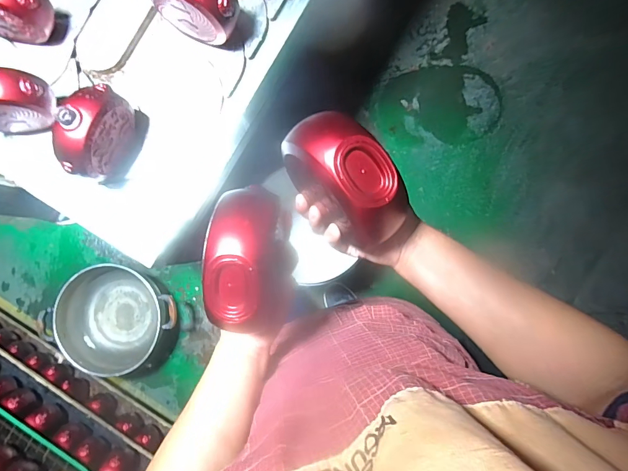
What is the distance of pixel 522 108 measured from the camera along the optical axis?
4.254 ft

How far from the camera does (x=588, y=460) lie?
203 millimetres

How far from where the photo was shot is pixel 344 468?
0.757 feet

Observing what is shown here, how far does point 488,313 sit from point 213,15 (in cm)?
50.4

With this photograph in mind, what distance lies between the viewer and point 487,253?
4.243 feet

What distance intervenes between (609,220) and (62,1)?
60.10 inches

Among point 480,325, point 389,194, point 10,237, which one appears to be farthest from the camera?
point 10,237

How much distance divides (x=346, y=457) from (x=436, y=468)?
0.075 m

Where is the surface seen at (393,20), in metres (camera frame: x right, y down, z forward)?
(0.228, -0.650, 1.176)

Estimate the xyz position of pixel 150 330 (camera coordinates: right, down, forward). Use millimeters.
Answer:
(-533, 307, 1181)

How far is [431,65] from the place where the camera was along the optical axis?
1.297 m

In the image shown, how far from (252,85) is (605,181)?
1172 millimetres

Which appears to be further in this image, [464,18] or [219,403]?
[464,18]

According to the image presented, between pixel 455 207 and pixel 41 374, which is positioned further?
pixel 455 207

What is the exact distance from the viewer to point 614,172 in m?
1.292

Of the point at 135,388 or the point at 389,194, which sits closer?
the point at 389,194

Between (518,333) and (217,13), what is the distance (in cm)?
53.0

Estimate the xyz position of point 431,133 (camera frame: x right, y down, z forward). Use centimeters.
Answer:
(36.6, -33.2, 128.6)

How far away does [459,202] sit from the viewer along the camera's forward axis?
4.190 feet

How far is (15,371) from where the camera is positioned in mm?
938

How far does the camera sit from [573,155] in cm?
128.3

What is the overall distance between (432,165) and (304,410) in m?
1.103

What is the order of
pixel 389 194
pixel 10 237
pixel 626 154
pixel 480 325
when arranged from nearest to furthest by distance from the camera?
pixel 389 194 → pixel 480 325 → pixel 10 237 → pixel 626 154
